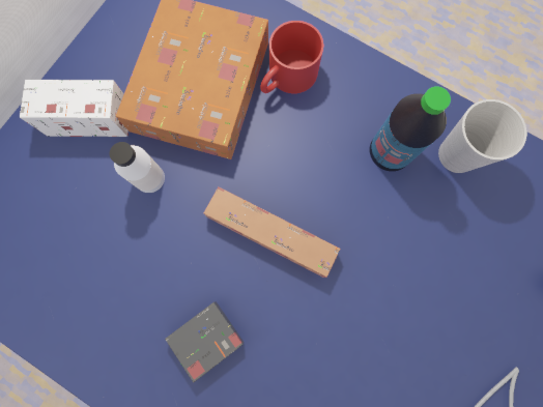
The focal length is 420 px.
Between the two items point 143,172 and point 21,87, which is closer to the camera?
point 143,172

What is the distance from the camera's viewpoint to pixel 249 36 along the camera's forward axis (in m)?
0.642

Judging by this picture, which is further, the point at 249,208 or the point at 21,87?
the point at 21,87

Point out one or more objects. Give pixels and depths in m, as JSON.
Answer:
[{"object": "box", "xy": [73, 108], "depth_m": 0.603}]

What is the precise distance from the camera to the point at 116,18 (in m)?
0.720

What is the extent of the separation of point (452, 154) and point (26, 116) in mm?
627

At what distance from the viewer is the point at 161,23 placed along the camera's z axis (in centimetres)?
64.6

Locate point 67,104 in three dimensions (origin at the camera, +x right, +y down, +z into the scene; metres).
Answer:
(-0.297, -0.145, 0.604)

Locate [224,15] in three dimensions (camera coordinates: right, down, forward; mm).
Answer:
(-75, -298, 649)

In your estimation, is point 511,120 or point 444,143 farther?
point 444,143

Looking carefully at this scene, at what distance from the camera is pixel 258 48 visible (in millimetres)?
638

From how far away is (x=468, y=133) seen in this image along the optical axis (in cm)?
65.3

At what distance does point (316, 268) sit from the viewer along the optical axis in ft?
1.970

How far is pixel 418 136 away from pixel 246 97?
10.56 inches

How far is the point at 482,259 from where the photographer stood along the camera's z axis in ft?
2.101

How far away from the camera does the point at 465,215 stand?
65.3 centimetres

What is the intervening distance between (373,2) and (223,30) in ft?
4.473

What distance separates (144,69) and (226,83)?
0.419ft
